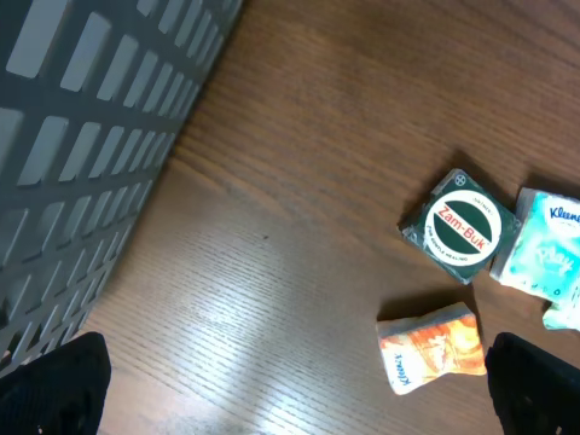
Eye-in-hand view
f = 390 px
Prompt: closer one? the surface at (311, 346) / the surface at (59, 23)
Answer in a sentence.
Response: The closer one is the surface at (59, 23).

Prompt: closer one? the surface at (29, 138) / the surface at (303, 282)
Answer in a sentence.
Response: The closer one is the surface at (29, 138).

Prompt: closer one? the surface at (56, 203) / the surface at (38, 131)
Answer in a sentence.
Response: The closer one is the surface at (38, 131).

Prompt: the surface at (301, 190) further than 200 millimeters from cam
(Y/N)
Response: Y

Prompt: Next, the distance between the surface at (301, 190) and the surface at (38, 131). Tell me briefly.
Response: Straight line: 207 millimeters.

